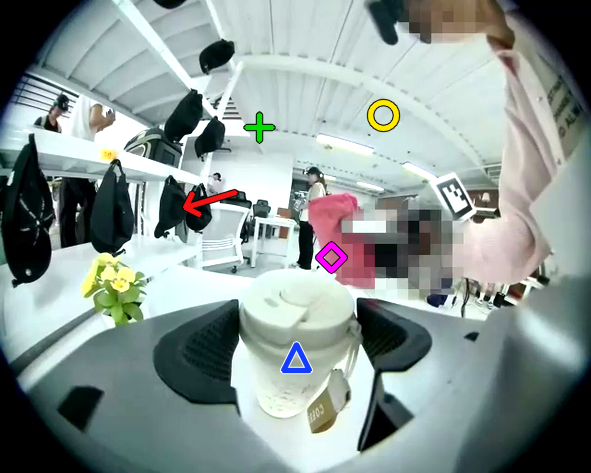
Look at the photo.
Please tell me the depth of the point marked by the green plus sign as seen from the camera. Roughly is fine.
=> 111in
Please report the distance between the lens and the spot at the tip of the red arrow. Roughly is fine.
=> 20in
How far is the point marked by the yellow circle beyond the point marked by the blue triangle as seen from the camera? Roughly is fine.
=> 68in
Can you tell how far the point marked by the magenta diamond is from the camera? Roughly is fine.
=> 8in
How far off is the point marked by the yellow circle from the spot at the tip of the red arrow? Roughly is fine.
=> 123in
